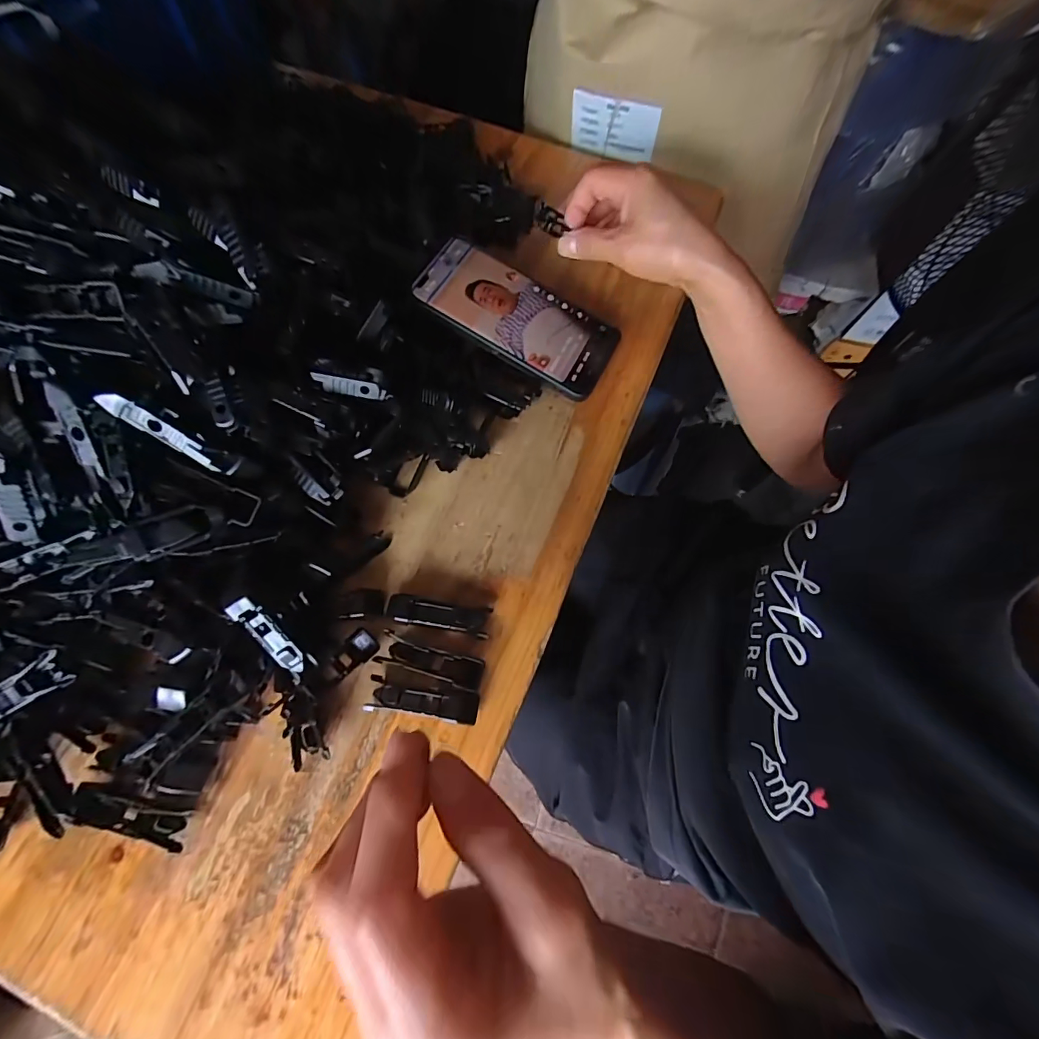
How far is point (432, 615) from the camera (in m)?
0.28
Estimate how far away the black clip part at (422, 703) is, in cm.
27.3
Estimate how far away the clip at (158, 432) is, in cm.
25.0
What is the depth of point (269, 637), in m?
0.25
